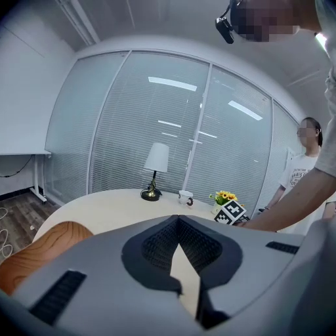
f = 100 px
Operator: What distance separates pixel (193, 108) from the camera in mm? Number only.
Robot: 927
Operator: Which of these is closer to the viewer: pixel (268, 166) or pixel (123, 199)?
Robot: pixel (123, 199)
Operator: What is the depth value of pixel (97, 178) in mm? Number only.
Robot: 1009
